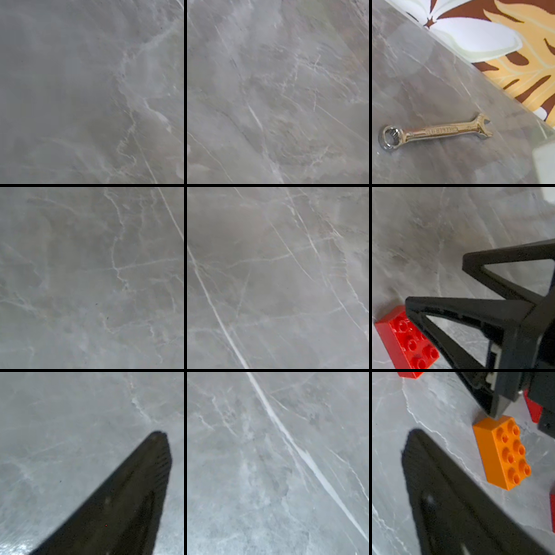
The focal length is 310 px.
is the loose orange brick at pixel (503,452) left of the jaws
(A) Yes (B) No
(B) No

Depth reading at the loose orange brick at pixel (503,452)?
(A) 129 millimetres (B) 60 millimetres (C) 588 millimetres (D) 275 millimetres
(D) 275 millimetres

